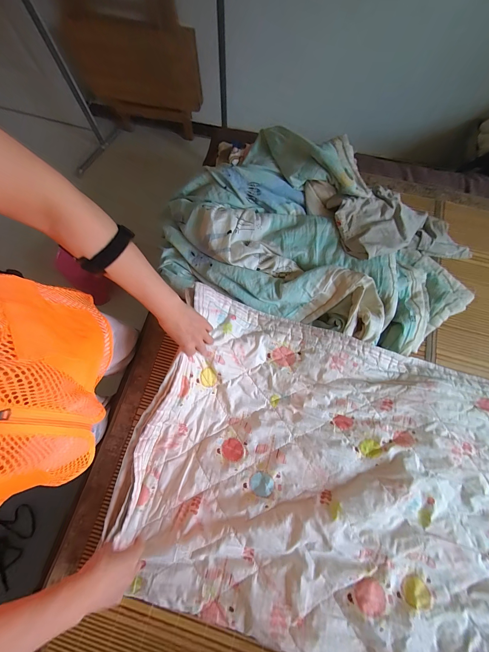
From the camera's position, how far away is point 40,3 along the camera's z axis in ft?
3.444

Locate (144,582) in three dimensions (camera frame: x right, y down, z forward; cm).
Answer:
(-19.7, 50.5, 53.0)

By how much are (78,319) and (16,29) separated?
159.2 cm

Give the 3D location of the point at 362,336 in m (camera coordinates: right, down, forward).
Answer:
(0.281, 0.026, 0.643)

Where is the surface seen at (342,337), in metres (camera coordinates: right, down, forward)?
(0.233, 0.028, 0.638)

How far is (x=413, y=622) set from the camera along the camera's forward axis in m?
0.490

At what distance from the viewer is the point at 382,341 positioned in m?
0.672

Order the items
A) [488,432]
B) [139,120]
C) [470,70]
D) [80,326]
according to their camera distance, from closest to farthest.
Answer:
[80,326], [488,432], [470,70], [139,120]

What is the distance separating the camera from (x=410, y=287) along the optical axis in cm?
68.3

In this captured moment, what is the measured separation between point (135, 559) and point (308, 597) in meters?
0.340

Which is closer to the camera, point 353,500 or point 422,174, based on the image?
point 353,500

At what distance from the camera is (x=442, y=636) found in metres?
0.486

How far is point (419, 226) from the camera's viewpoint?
745 mm

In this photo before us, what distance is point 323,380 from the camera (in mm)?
629

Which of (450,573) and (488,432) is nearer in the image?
(450,573)

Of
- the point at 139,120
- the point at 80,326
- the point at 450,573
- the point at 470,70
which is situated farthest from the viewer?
the point at 139,120

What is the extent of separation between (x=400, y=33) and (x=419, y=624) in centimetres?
130.7

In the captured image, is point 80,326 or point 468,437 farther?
point 468,437

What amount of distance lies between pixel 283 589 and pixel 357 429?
34.0cm

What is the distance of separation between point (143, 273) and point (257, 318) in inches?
12.54

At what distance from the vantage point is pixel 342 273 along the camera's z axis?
64.7 cm

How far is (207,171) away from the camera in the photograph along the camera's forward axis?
2.486ft

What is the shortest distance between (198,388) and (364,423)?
1.253 feet
